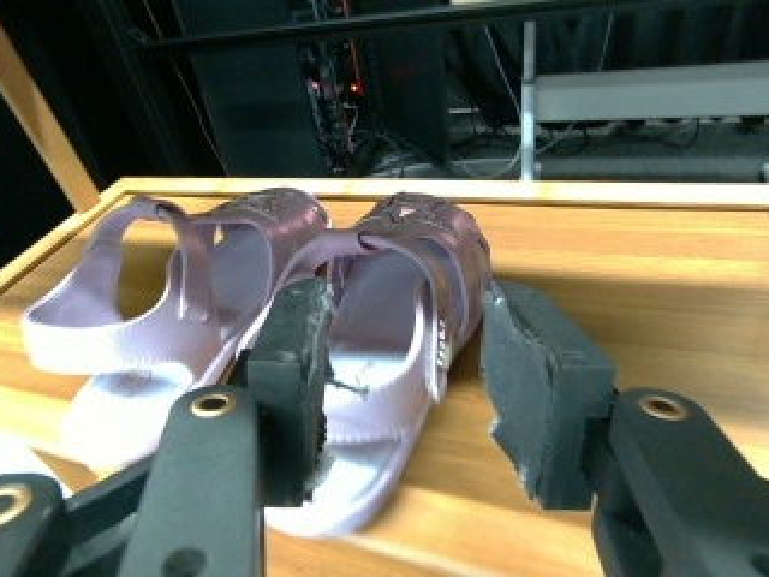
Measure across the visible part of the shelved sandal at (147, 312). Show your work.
True span ≈ 13.1 cm
Opposite edges: (65, 413), (245, 194)
Span in pixels = √((245 − 65)² + (413 − 194)²) = 283 px
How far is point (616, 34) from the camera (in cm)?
170.5
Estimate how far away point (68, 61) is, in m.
1.400
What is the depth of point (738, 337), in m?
0.202
